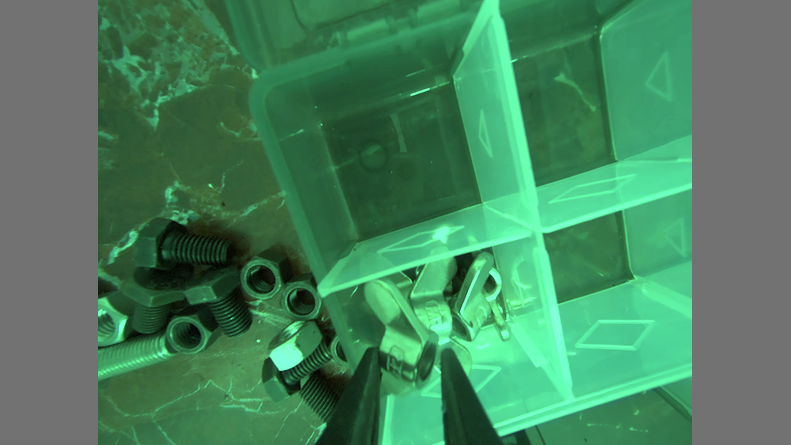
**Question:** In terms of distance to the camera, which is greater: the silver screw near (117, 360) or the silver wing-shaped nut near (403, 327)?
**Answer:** From the camera's viewpoint, the farther of the silver screw near (117, 360) and the silver wing-shaped nut near (403, 327) is the silver screw.

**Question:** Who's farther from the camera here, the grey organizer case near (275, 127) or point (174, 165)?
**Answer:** Out of the grey organizer case near (275, 127) and point (174, 165), the one further from the camera is point (174, 165).

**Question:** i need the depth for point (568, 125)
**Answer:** Measured from the camera, point (568, 125) is 12.1 cm away.

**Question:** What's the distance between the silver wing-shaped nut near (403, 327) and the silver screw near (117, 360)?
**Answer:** Straight-line distance, the silver wing-shaped nut near (403, 327) to the silver screw near (117, 360): 15.2 cm.

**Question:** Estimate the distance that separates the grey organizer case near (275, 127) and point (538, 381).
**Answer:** The distance from the grey organizer case near (275, 127) to point (538, 381) is 13.2 cm.

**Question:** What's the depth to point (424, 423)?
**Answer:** The depth of point (424, 423) is 9.9 cm.

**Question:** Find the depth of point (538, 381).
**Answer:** Point (538, 381) sits 9.7 cm from the camera.

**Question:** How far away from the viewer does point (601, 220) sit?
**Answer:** The range from the camera to point (601, 220) is 12.8 cm.

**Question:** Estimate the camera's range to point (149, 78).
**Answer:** Measured from the camera, point (149, 78) is 12.8 cm away.

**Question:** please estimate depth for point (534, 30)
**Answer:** Point (534, 30) is at a depth of 11.4 cm.

